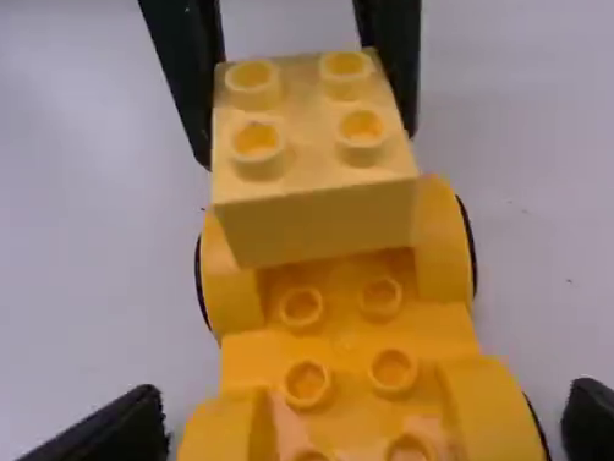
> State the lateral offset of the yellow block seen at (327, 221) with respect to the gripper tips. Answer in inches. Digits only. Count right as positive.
-0.3
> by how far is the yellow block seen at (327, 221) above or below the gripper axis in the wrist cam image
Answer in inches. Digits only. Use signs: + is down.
-1.6
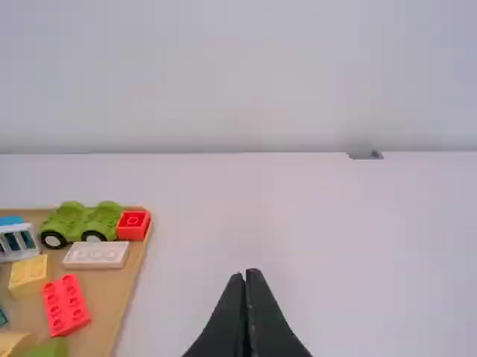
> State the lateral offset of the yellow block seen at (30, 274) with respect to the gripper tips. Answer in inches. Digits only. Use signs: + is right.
-8.7
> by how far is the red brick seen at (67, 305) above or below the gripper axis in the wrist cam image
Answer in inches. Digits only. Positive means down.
6.1
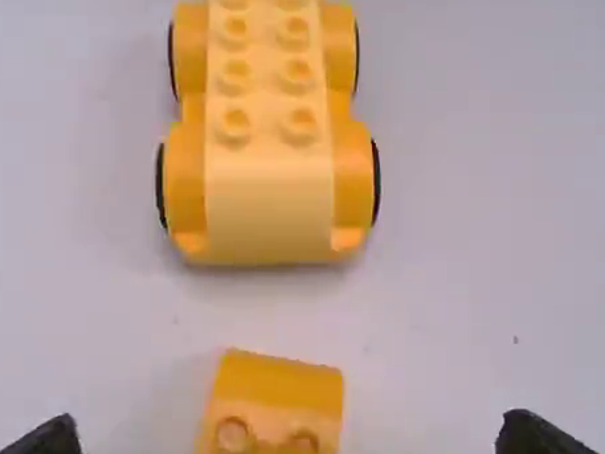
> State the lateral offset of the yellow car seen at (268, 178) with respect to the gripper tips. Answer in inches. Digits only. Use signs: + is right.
-0.2
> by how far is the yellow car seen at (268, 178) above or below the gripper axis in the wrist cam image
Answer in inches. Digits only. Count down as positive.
-1.3
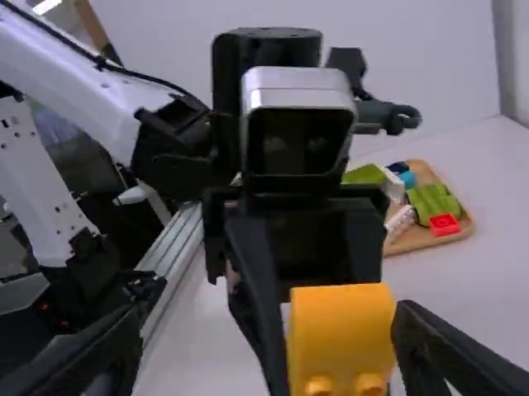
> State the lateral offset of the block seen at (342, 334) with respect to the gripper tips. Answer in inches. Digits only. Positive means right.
0.9
